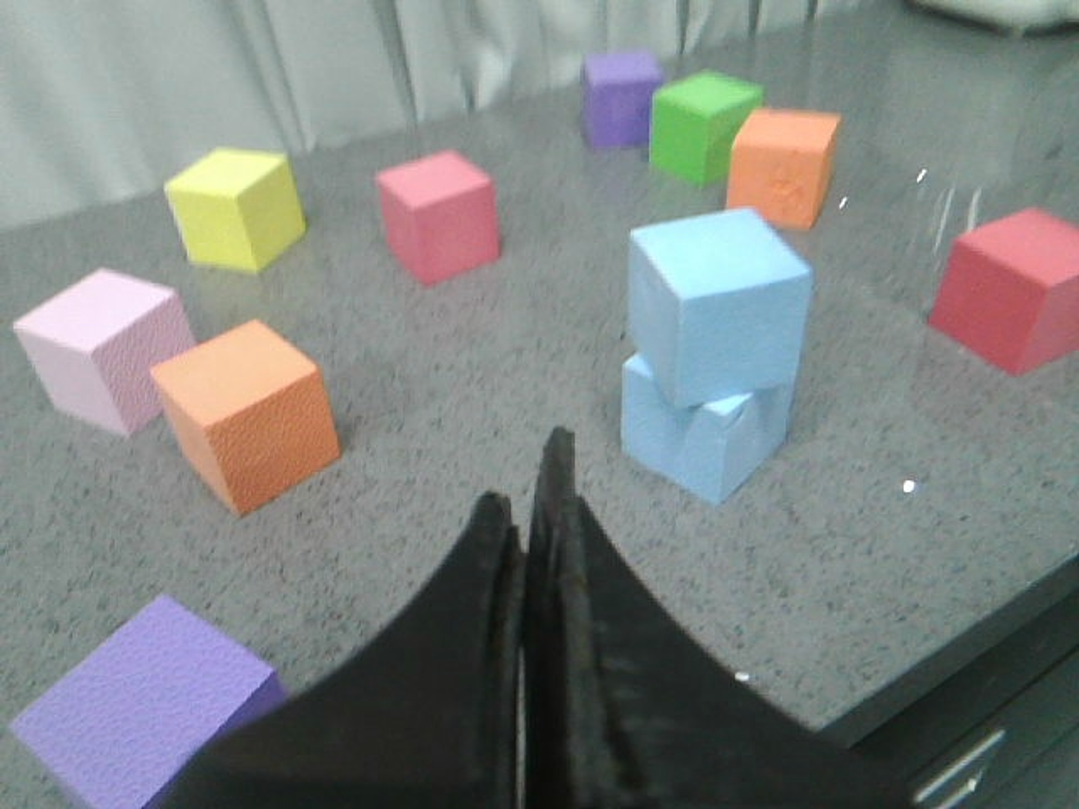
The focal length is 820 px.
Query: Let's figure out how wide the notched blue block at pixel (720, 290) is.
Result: From the image, the width of the notched blue block at pixel (720, 290) is estimated at 86 mm.
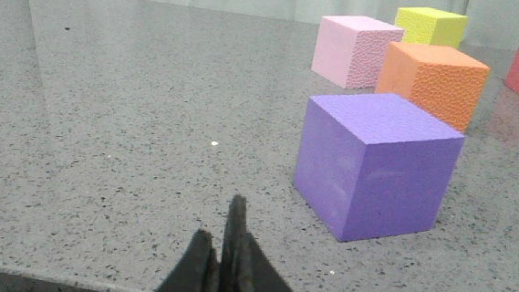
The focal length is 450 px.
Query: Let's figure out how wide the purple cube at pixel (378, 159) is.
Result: From the image, the width of the purple cube at pixel (378, 159) is estimated at 82 mm.
